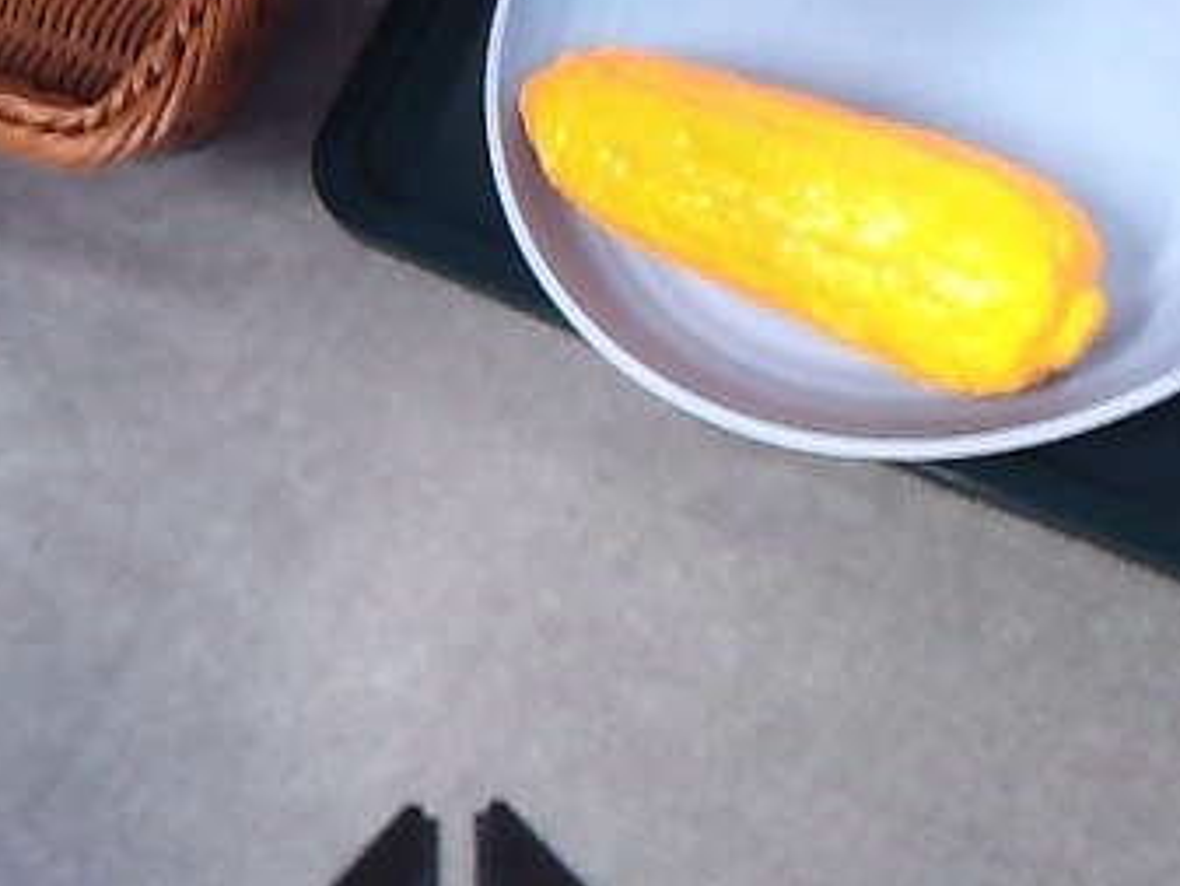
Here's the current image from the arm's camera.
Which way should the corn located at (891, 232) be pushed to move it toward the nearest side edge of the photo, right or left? right
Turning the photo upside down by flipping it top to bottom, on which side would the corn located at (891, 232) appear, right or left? right
